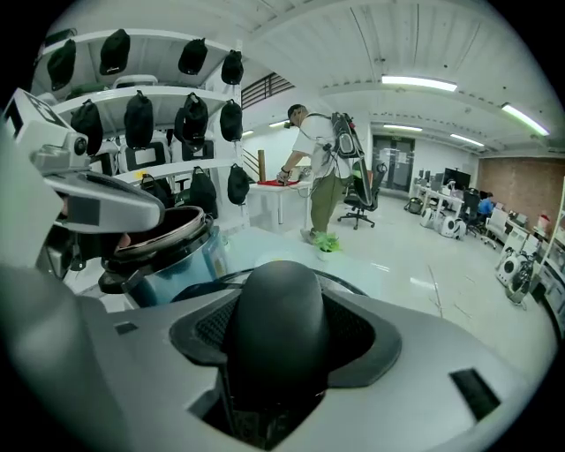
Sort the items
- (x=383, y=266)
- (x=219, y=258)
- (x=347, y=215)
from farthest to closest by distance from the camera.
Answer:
(x=347, y=215)
(x=383, y=266)
(x=219, y=258)

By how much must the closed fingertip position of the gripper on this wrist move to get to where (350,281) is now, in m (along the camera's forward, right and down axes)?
(0.235, 0.211, 0.110)

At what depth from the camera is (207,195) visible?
64.0cm

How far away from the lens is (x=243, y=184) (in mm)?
813

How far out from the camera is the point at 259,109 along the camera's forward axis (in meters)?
3.624

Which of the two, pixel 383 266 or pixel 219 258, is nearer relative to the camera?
pixel 219 258

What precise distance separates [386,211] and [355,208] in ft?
4.172

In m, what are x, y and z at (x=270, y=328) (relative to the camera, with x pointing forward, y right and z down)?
(0.073, -0.006, 0.068)

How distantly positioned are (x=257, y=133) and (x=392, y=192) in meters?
5.361

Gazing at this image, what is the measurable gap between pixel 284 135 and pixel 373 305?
4.986m

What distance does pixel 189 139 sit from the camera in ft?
1.745

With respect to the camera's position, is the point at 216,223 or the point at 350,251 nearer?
the point at 216,223

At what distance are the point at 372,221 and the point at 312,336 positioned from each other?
295.7 centimetres

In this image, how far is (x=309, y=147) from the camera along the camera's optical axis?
100.6 cm

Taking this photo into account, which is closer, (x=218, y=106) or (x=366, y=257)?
(x=218, y=106)

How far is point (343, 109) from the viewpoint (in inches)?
113.93

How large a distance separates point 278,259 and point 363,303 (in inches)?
15.21

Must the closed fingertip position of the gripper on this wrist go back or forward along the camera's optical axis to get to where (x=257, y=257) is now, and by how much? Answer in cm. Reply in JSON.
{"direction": "forward", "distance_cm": 35.6}

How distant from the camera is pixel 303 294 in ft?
0.310

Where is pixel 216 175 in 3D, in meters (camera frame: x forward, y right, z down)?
(1.182, -0.616, -0.482)

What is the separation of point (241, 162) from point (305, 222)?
142.9 cm

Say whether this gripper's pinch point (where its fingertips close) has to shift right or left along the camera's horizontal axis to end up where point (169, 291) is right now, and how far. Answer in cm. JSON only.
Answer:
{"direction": "left", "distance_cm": 16.7}

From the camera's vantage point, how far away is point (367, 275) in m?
0.351

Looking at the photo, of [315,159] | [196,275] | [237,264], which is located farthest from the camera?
[315,159]

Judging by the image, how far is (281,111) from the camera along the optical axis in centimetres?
347.1

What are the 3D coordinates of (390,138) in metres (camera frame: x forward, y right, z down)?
(3.362, 3.864, -3.030)

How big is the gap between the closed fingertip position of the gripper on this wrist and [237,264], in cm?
35.8
